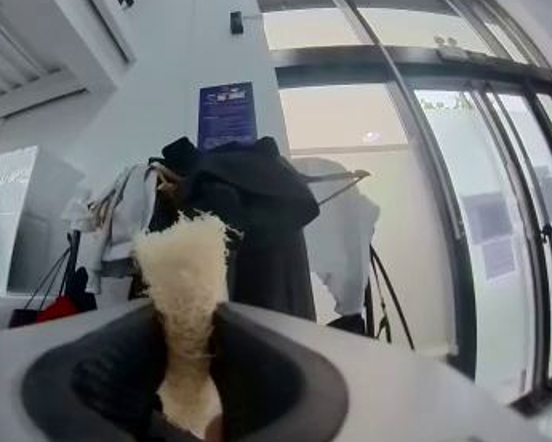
How much farther from the camera is pixel (85, 96) than pixel (117, 202)? I need it in cm.
=> 50.8 cm
Depth-wise, the scrubber located at (188, 287) or pixel (381, 257): which comes first?
=> the scrubber located at (188, 287)
Could you estimate how far pixel (119, 277) is from the camera? I need it in cm.
=> 67.6 cm
Report the depth difference of pixel (397, 258) with respect to pixel (52, 181). I need it in cm.
=> 61.5 cm
Distance of pixel (26, 258) from the lens? I need it in cm.
=> 65.1 cm
dist pixel (119, 277) to the scrubber located at (188, 287)? I need it in cm.
=> 77.5 cm
Between pixel (85, 96) and pixel (381, 257), how far is it? I need it in cm.
=> 221.8 cm
